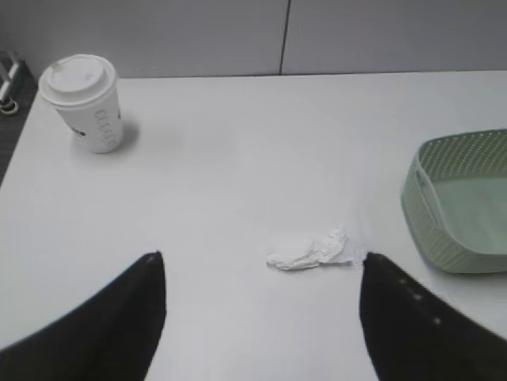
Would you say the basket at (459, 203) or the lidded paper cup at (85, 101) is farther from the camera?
The basket lies farther out.

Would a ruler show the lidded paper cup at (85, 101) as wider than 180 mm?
No

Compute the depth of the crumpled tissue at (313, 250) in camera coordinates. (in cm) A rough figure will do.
It's 46 cm away.

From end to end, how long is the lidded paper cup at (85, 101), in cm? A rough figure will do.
Estimated 13 cm.

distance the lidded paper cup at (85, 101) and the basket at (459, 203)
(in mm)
The distance is about 483 mm.

